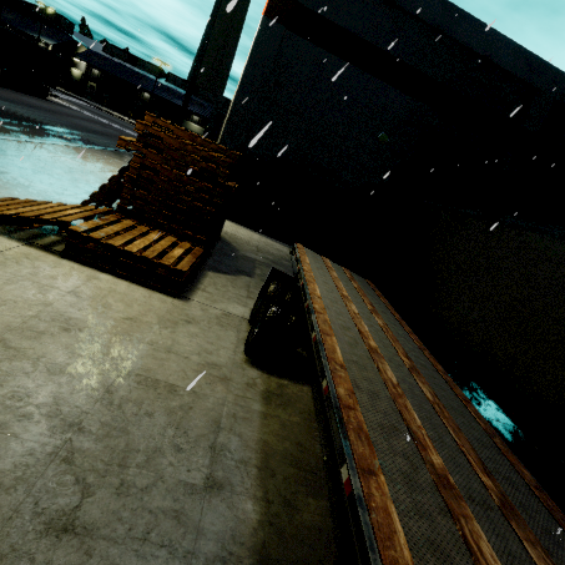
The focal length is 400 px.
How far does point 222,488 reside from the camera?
12.0ft

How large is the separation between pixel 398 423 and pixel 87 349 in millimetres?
3715

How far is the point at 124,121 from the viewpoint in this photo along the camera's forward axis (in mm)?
59230

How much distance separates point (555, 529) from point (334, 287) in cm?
453

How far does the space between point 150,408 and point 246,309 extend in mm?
3903

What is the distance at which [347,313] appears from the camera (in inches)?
216

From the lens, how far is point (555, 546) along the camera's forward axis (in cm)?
244

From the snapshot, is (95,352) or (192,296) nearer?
(95,352)

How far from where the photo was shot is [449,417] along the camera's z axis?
144 inches

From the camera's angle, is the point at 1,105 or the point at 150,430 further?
the point at 1,105

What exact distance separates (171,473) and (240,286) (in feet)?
19.6

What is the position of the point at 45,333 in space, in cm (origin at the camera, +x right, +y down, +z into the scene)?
(-273, 61, 493)

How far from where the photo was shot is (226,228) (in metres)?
15.1

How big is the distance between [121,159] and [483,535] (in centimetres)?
2227

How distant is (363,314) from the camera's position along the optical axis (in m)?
5.90

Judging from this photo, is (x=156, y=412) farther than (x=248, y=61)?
No

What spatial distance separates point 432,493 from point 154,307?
531 centimetres

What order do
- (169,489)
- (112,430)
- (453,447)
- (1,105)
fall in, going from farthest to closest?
1. (1,105)
2. (112,430)
3. (169,489)
4. (453,447)

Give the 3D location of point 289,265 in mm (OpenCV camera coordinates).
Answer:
(306, -561, 13696)

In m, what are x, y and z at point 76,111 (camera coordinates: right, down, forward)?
(-19.27, -16.08, 40.72)

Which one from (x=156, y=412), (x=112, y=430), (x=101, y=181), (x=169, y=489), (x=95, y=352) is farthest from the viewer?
(x=101, y=181)

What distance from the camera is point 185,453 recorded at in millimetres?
3909

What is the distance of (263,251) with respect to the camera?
1407cm
